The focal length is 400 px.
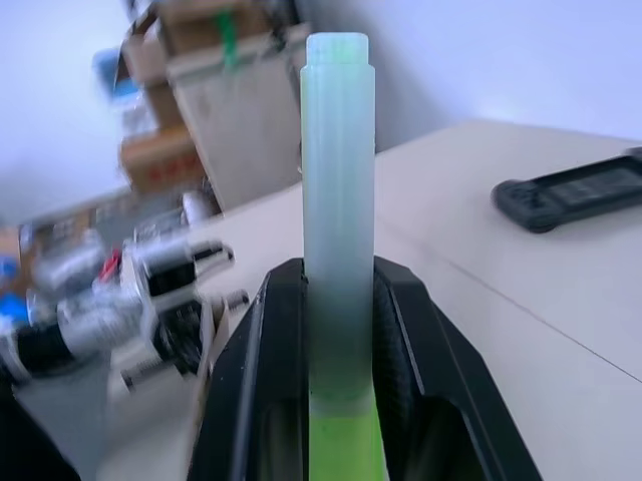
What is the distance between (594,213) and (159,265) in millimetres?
486

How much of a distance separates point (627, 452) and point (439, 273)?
0.23 metres

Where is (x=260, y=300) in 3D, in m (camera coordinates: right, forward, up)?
(-0.011, 0.076, -0.011)

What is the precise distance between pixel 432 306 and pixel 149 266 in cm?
32.7

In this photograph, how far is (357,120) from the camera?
0.08m

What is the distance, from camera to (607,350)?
319 mm

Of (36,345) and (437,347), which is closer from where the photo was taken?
(437,347)

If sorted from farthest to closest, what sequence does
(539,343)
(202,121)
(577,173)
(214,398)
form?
(202,121) > (577,173) > (539,343) > (214,398)

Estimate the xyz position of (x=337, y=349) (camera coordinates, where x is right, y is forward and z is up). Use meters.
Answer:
(0.005, 0.083, -0.023)

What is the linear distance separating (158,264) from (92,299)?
0.11 metres

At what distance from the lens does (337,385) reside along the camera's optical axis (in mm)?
85

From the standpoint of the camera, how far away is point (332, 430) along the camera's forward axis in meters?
0.09

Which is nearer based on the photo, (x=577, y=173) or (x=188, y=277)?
(x=188, y=277)

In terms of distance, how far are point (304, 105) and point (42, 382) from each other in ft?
1.47

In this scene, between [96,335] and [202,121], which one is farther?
[202,121]

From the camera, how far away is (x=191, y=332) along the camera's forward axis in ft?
1.16

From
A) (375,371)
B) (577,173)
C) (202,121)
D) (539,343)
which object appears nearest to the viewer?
(375,371)

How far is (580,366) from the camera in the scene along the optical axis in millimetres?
313

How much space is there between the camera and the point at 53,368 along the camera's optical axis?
15.28 inches

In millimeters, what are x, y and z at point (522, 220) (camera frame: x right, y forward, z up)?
(247, 471, 23)

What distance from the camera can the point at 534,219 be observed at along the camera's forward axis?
45.8 centimetres

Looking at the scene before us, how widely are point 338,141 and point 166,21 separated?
46.55 inches

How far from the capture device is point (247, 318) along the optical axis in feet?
0.24
